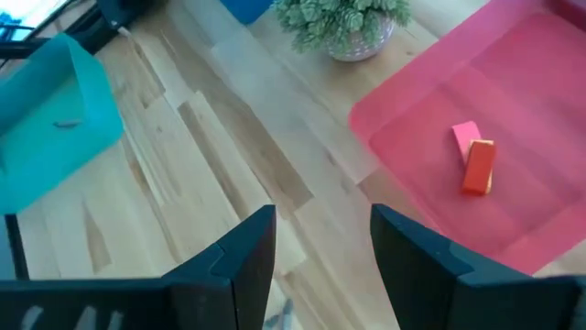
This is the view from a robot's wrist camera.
**Question:** Let me check the distance from the spot at pixel 318,139 to the spot at pixel 27,194. Answer in millimeters.
**Answer:** 449mm

**Question:** How far is the spot at pixel 120,239 from where the picture was taken, in millimeters?
**Answer:** 394mm

**Question:** Depth of the spot at pixel 316,60 from the viewer, in millimeters?
**Answer:** 380mm

**Question:** From this vantage point, how far off is the spot at pixel 318,139, in millimeters?
**Answer:** 350mm

**Question:** Is it the spot at pixel 348,316 or the spot at pixel 27,194 that's farther from the camera?
**Answer:** The spot at pixel 27,194

